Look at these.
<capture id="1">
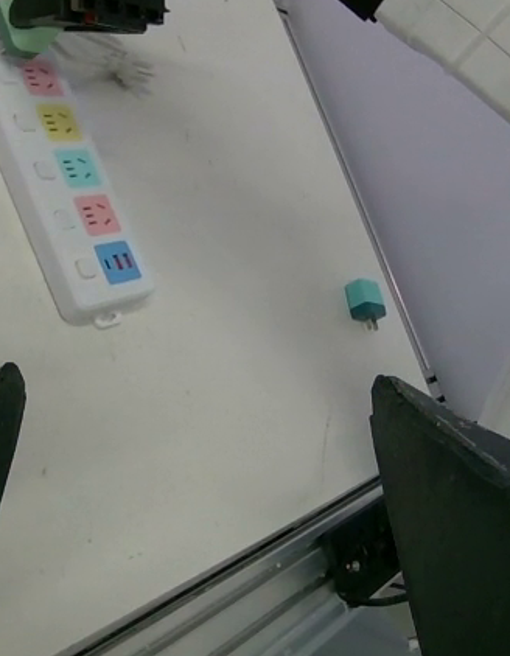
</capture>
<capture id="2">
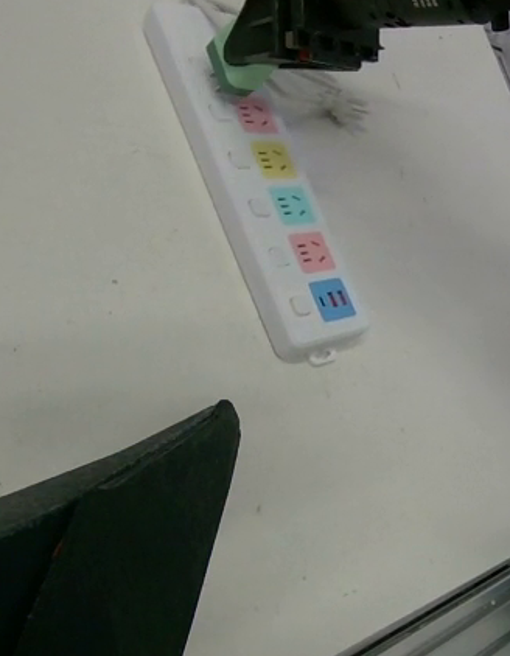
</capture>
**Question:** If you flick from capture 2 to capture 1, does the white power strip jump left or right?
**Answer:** left

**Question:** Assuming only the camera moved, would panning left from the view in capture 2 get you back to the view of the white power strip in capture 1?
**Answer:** no

